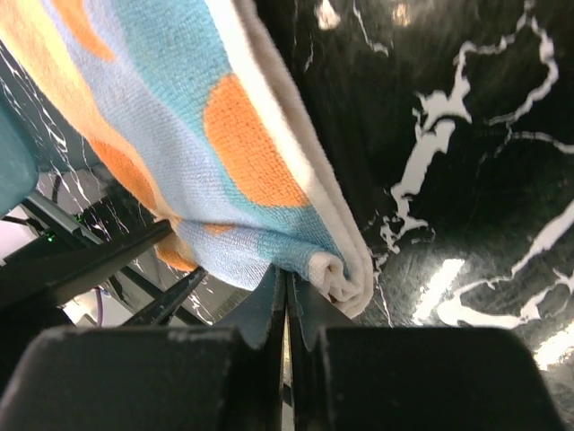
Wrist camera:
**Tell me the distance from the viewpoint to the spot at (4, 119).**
0.302 m.

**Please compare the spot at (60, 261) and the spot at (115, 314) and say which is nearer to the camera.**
The spot at (60, 261).

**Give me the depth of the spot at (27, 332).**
0.145 m.

